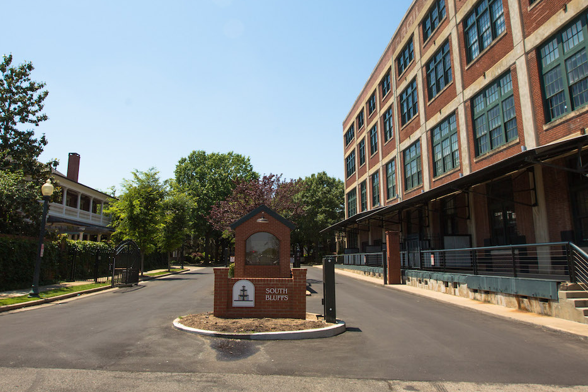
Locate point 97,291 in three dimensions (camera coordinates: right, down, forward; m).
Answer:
(-9.58, 4.60, 22.98)

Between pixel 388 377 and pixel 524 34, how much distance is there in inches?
692

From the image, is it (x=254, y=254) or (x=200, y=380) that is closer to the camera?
(x=200, y=380)

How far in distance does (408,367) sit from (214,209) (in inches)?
1385

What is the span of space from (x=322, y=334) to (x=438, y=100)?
21518mm

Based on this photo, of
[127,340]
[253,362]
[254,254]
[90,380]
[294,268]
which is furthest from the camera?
[254,254]

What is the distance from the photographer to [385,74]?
38.7m

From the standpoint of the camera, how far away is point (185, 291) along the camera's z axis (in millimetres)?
21428

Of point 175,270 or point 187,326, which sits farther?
point 175,270

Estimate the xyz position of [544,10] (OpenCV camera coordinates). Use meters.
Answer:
(9.70, -7.25, 18.14)

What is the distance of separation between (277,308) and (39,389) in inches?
242

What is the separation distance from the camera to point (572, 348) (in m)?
8.99

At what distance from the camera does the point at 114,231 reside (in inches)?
1495

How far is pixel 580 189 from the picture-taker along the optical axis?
16808 millimetres

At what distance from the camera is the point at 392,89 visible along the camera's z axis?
36.5 metres

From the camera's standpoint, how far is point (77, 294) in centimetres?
2054

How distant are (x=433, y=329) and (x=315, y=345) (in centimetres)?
334

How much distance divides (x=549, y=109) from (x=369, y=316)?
11.5 m

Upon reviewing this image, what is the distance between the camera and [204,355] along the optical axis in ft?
26.4

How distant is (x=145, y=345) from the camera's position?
8853 mm

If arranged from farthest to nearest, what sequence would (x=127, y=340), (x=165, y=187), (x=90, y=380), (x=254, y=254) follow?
(x=165, y=187), (x=254, y=254), (x=127, y=340), (x=90, y=380)

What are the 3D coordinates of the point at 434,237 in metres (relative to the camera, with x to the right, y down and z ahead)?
(8.19, 2.36, 28.25)
